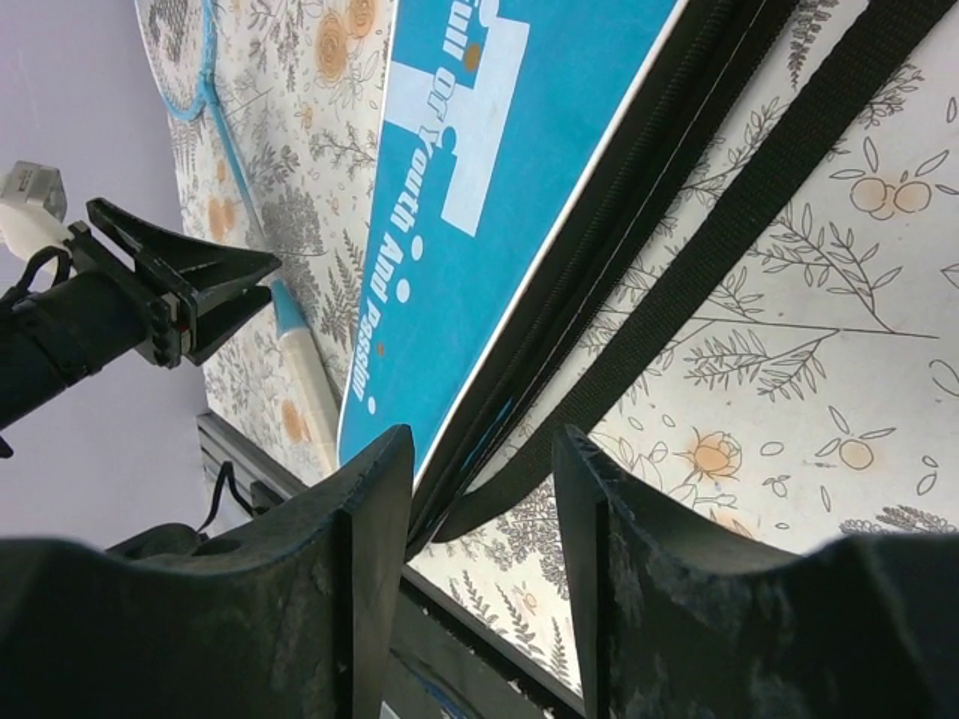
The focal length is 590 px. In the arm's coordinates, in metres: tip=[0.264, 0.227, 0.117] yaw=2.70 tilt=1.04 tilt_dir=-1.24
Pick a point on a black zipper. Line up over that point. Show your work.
Black zipper: at (681, 105)
Where the gripper would land: (698, 380)
Offset right in the picture ~ -0.006 m
Offset up in the picture ~ 0.094 m
Picture right, in the arm's axes = (cos(yaw), sin(yaw)) = (cos(2.70), sin(2.70)) = (-0.904, 0.427)
Picture up, in the arm's axes = (-sin(yaw), cos(yaw)) = (-0.427, -0.904)
Move = offset right * picture right + offset up * picture up = -0.006 * (-0.904, 0.427) + 0.094 * (-0.427, -0.904) = (-0.035, -0.088) m
New position = tip + move = (0.264, 0.227) + (-0.035, -0.088) = (0.229, 0.139) m
Distance to move = sqrt((-0.035)**2 + (-0.088)**2) = 0.095 m
Lined up already (within 0.02 m)? 0.095 >= 0.02, so no
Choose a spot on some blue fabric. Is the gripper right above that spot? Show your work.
Blue fabric: at (471, 193)
Where the gripper would land: (698, 380)
Offset right in the picture ~ -0.090 m
Offset up in the picture ~ 0.070 m
Picture right, in the arm's axes = (cos(yaw), sin(yaw)) = (cos(2.70), sin(2.70)) = (-0.904, 0.427)
Picture up, in the arm's axes = (-sin(yaw), cos(yaw)) = (-0.427, -0.904)
Move = offset right * picture right + offset up * picture up = -0.090 * (-0.904, 0.427) + 0.070 * (-0.427, -0.904) = (0.051, -0.102) m
New position = tip + move = (0.264, 0.227) + (0.051, -0.102) = (0.315, 0.125) m
Distance to move = sqrt(0.051**2 + (-0.102)**2) = 0.114 m
Lined up (within 0.02 m)? 0.114 >= 0.02, so no
